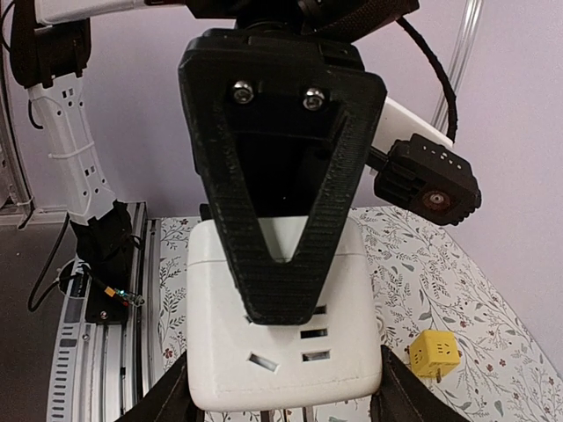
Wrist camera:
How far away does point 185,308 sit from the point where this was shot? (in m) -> 0.442
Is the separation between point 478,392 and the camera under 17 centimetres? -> No
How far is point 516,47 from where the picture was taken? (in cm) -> 46.1
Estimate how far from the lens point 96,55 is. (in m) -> 0.438
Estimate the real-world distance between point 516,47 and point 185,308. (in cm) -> 85.7
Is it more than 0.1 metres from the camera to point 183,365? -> No
